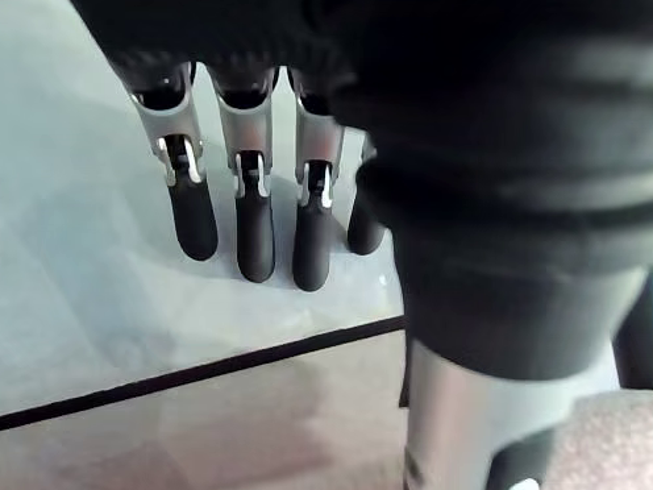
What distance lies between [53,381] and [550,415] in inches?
5.62

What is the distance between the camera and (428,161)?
0.203 ft

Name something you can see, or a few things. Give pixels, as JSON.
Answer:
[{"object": "cloth", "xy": [636, 457]}]

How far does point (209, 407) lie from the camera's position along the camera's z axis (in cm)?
13.3

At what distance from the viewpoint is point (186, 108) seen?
10.7cm

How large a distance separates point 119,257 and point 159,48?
0.257 ft

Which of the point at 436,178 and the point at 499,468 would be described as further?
the point at 499,468

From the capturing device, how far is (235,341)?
0.135 m

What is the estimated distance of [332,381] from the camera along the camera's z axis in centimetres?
13.8

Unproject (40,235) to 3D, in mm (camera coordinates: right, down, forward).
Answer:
(-92, -3, 123)

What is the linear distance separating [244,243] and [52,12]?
0.319 feet

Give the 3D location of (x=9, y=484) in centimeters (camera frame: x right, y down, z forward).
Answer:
(-10.2, 7.7, 12.5)

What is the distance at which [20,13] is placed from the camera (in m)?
0.121

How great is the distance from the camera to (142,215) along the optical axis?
0.128 m

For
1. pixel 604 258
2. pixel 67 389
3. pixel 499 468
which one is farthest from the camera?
pixel 67 389

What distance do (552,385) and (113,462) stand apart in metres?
0.131

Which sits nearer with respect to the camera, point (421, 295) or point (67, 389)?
point (421, 295)

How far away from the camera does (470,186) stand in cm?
6.0
